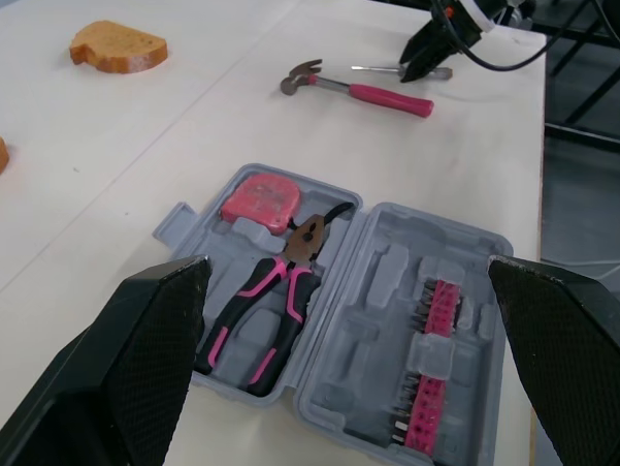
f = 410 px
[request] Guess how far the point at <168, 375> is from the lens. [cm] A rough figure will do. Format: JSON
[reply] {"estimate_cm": 7}
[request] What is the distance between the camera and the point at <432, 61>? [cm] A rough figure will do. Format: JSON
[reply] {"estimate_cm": 50}
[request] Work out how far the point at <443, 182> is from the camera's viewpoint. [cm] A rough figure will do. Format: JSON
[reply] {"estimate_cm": 40}
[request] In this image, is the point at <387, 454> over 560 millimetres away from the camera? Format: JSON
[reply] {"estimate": false}
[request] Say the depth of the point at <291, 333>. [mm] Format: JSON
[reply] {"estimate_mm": 280}
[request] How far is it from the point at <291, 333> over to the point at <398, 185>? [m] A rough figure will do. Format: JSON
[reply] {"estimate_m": 0.19}
